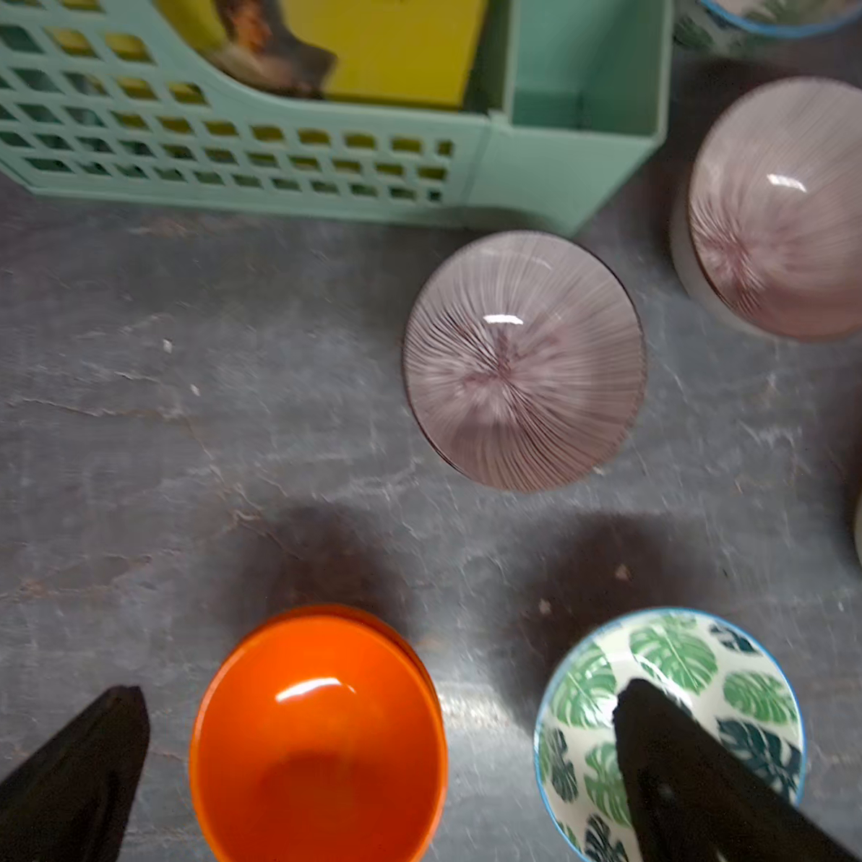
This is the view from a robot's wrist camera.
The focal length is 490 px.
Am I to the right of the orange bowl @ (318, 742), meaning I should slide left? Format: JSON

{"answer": true}

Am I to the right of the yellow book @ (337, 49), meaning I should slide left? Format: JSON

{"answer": true}

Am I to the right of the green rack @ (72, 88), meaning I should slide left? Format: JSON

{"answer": true}

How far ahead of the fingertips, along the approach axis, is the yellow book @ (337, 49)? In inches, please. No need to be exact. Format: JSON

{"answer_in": 7}

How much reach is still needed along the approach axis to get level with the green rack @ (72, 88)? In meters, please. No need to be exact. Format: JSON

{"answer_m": 0.17}

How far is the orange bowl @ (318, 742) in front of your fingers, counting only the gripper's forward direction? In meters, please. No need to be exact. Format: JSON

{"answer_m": 0.09}

